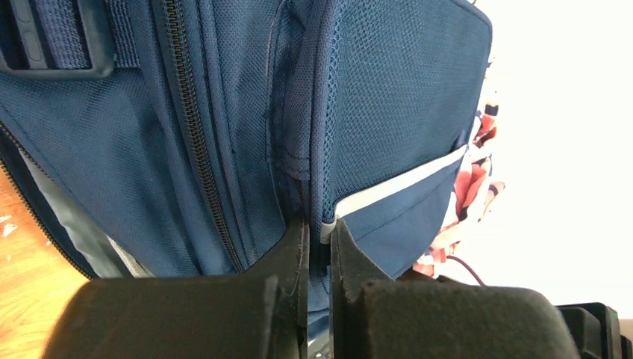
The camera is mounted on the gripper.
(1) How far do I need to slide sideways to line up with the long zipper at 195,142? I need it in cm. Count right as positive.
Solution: -4.5
